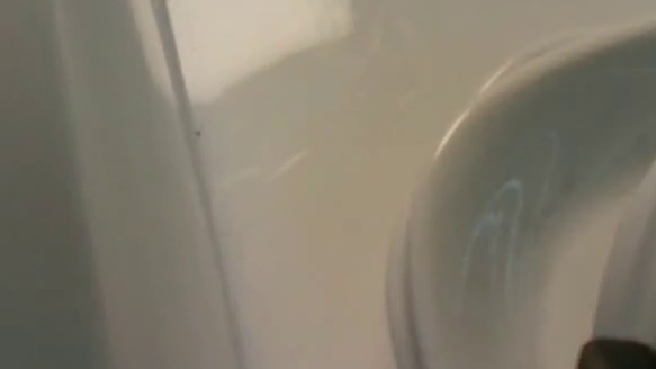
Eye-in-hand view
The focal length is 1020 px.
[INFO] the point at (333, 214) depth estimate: 24.1 cm
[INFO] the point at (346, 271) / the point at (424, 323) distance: 2.3 cm
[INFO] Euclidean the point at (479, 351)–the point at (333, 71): 7.7 cm
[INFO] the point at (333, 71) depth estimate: 25.3 cm
